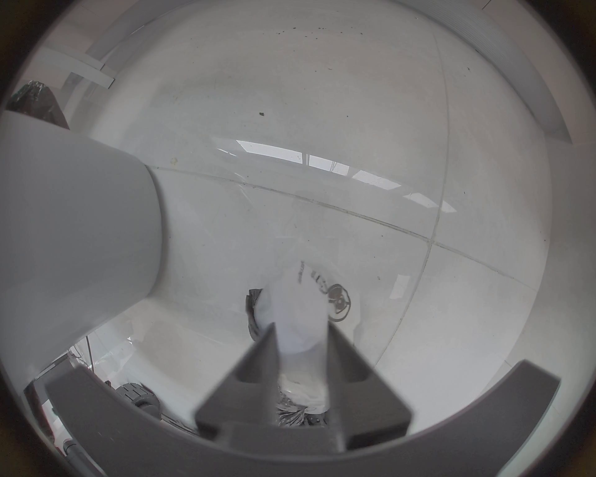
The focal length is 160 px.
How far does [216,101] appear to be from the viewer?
13.1 centimetres

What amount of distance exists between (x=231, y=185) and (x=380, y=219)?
0.147 meters

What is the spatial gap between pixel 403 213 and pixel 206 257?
8.07 inches

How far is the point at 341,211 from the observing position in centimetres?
14.3

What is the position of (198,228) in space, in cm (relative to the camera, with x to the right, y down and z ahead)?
(-10.3, -1.1, 15.1)

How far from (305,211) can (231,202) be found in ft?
0.236

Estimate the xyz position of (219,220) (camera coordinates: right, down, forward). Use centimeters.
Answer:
(-7.7, -1.8, 14.9)

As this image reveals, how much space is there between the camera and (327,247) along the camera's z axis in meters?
0.148

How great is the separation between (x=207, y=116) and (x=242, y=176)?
0.087m

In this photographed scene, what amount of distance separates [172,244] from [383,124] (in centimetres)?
26.1

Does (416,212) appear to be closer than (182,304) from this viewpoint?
Yes

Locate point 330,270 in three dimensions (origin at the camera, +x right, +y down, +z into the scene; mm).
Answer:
(31, 31, 150)

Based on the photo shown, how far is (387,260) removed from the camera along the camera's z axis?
0.147 metres

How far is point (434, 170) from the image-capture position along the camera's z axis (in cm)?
13.2

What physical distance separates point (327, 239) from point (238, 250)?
0.282 feet

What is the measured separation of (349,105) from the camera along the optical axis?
128 millimetres

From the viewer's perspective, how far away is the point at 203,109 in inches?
5.22

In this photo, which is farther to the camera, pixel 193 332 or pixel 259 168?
pixel 193 332

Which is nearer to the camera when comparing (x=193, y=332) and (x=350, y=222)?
(x=350, y=222)

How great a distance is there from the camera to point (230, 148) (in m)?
0.139

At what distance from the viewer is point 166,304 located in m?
0.165
